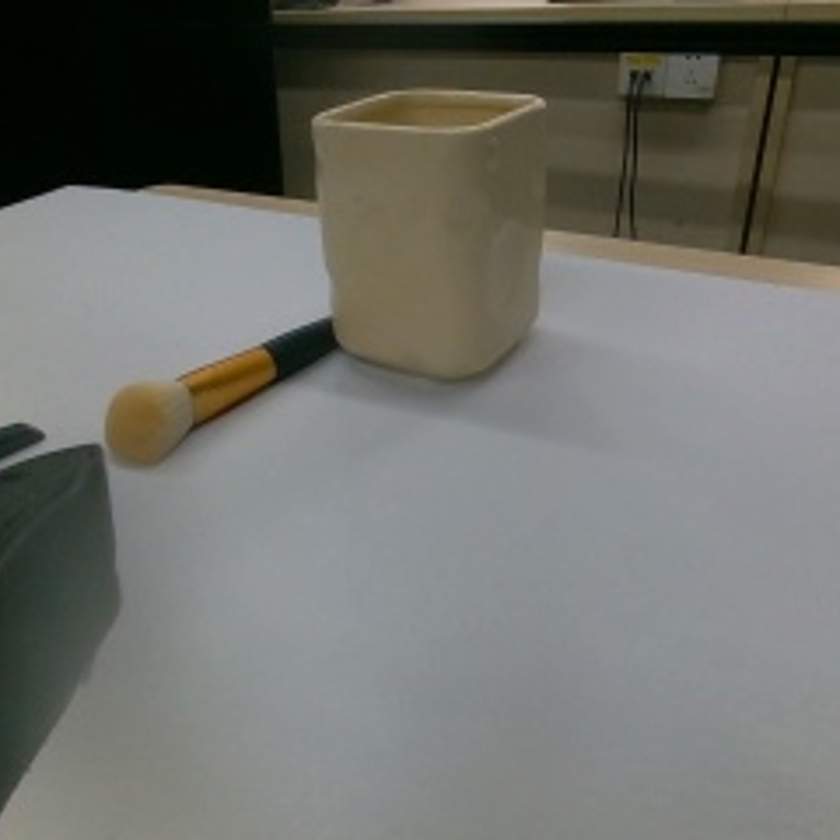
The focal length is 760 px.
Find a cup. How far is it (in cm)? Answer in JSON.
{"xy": [432, 155], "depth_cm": 28.1}
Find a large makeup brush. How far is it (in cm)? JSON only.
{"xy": [159, 411], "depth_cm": 28.9}
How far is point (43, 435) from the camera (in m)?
0.315
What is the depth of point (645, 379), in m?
0.330
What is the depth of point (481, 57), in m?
1.480
